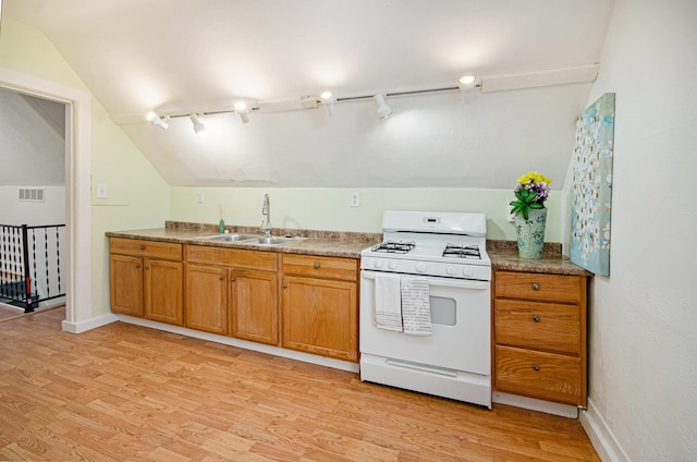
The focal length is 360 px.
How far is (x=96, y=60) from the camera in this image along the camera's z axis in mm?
2791

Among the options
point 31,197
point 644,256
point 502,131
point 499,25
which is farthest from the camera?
point 31,197

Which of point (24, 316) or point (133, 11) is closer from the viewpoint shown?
point (133, 11)

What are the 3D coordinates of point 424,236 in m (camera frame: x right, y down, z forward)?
(0.57, 0.04, 2.67)

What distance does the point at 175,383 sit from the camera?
90.1 inches

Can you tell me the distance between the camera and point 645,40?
1376 millimetres

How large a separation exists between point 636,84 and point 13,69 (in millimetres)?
3796

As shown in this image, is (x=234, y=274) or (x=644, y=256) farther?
(x=234, y=274)

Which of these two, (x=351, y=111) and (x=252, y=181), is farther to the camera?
(x=252, y=181)

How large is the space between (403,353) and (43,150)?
453 centimetres

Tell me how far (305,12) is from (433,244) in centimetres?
169

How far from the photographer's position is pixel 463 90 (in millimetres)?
2059

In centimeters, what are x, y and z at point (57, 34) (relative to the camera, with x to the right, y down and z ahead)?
(-220, -148, 269)

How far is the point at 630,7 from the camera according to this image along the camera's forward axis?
1.51 m

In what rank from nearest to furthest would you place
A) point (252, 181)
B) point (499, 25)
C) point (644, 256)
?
point (644, 256)
point (499, 25)
point (252, 181)

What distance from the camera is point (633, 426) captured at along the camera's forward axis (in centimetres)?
141

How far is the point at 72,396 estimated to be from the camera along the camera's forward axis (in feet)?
6.93

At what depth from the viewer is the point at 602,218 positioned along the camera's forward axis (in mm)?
1685

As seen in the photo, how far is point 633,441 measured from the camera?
4.61 ft

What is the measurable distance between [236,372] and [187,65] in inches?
85.9

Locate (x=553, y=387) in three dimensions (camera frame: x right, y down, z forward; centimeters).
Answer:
(111, 85, 193)

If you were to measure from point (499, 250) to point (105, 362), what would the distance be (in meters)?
2.93

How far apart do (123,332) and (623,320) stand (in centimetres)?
355
